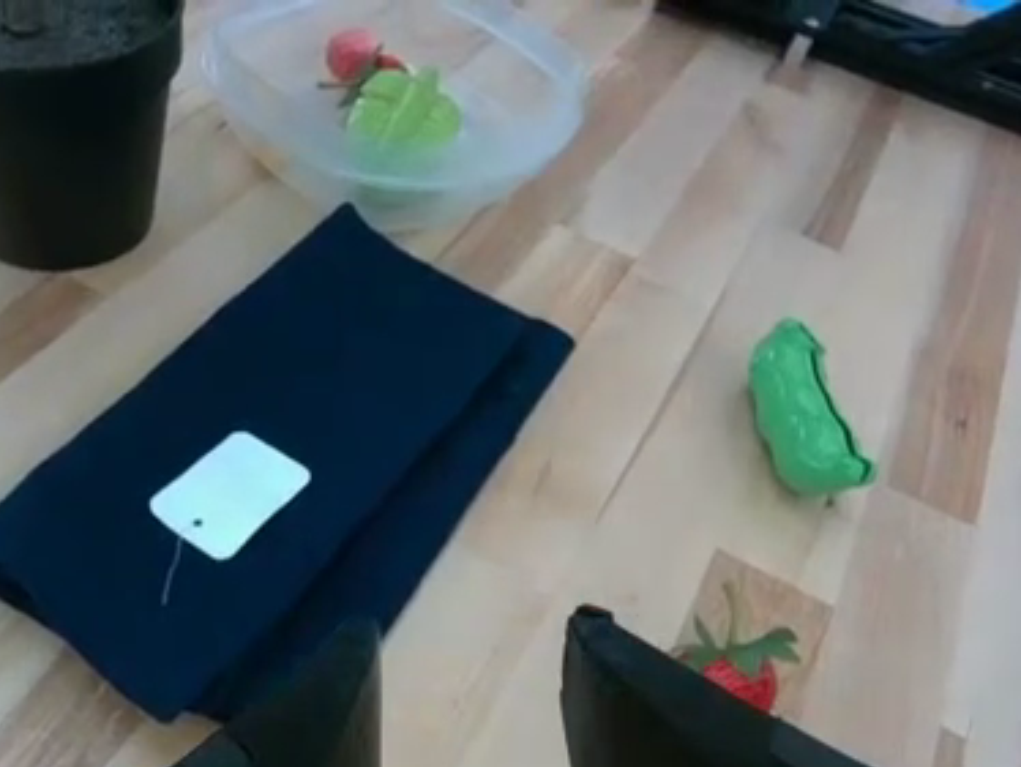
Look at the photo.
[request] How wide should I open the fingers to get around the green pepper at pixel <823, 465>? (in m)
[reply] 0.029 meters
